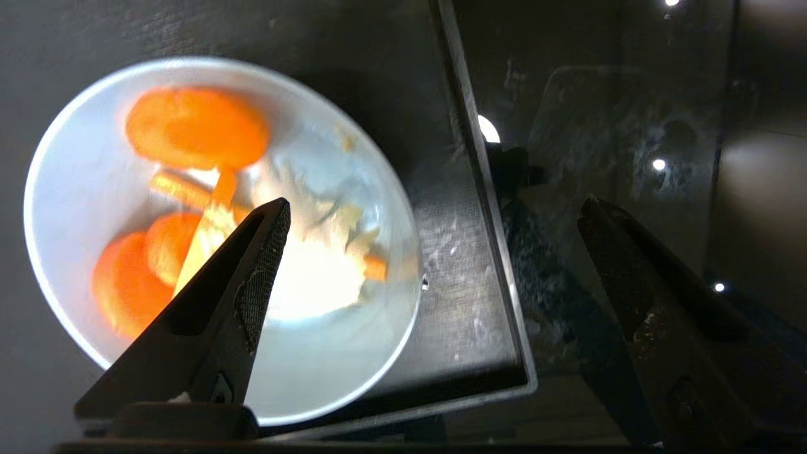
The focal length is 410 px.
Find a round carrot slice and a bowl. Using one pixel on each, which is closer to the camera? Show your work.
Round carrot slice: pixel (197, 128), depth ~ 12.9 cm
Bowl: pixel (329, 352), depth ~ 15.2 cm
Comparison: 12.9 < 15.2
Answer: round carrot slice
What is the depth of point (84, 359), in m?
0.198
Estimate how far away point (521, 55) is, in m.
0.154
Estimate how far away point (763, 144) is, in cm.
16.0
